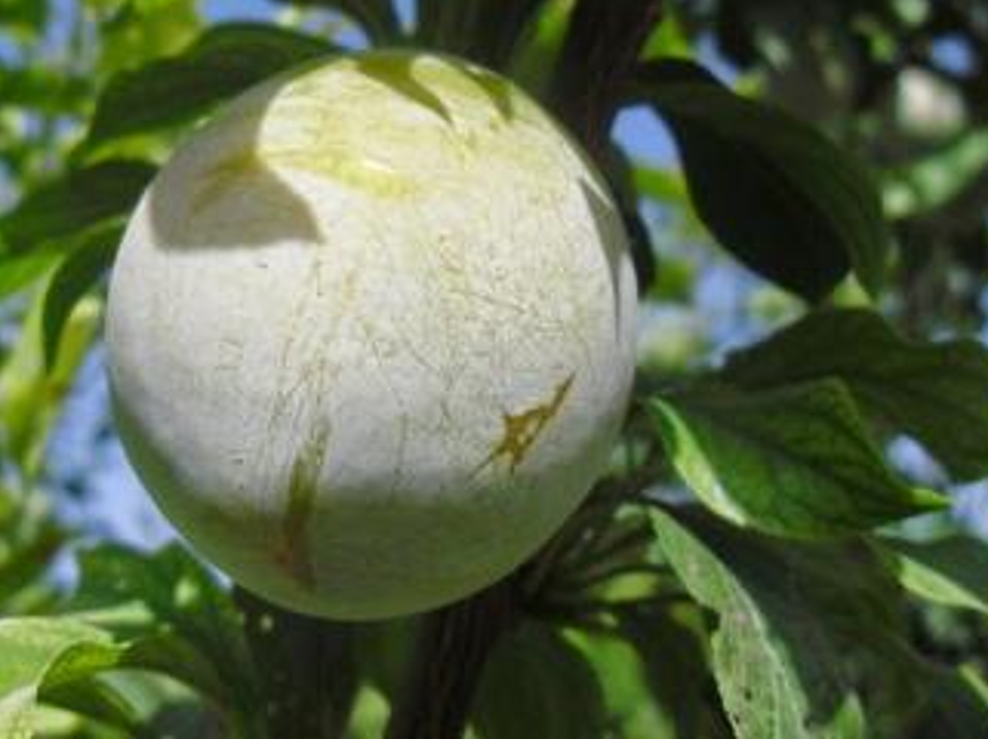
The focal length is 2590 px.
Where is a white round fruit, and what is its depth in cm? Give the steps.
Pixel: (373, 337)
Opposite edges: (293, 608), (447, 60)
Apparent size = sqrt((447 - 293)**2 + (608 - 60)**2) = 569 px
Real size ~ 4.6 cm
Distance = focal length * real size / apparent size = 2590 * 4.6 / 569 = 20.9 cm
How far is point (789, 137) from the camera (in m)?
0.26
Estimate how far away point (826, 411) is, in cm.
22.0
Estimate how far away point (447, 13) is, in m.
0.26
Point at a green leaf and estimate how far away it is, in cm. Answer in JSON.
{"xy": [906, 386], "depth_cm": 24.4}
